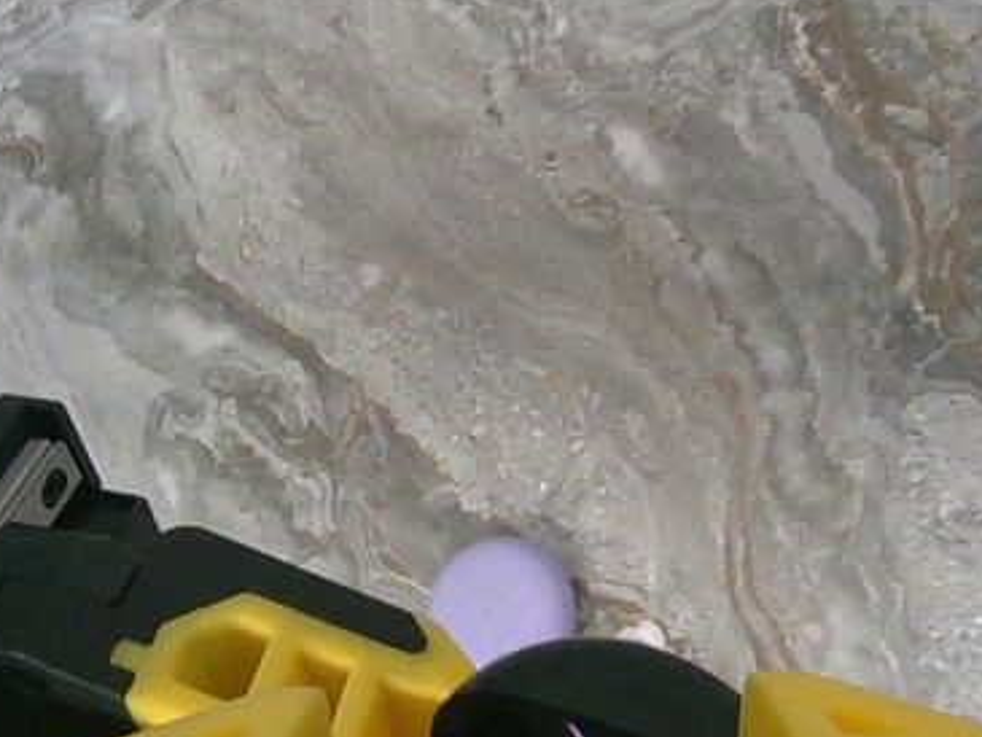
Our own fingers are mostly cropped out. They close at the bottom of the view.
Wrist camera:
**tcp to the round pale lavender case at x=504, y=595 along the approach axis, how far
Measure in centimetres.**
Approximately 19.8 cm.

